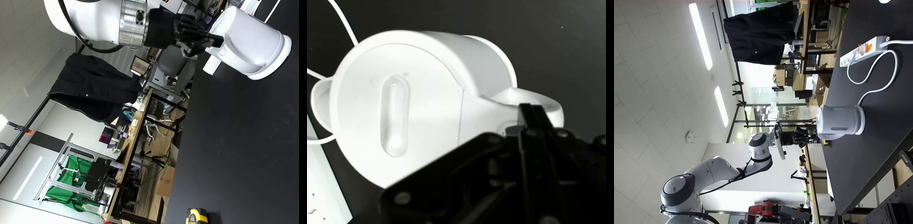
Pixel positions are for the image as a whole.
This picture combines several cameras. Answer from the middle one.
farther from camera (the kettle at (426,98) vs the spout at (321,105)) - the spout
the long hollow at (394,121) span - 6.0 cm
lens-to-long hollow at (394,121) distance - 19.6 cm
